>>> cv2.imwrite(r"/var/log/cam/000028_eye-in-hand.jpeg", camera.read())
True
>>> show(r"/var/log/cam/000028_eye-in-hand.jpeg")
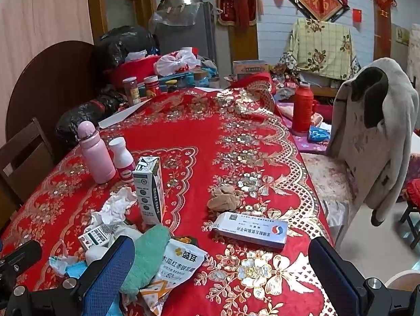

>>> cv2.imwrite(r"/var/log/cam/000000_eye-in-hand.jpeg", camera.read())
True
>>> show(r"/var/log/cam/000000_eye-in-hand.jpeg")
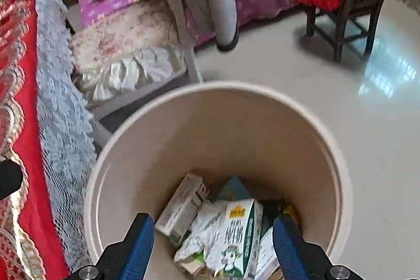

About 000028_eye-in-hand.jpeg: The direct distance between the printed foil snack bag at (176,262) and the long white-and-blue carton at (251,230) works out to five inches.
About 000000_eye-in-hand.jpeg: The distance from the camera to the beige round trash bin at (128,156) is thirteen inches.
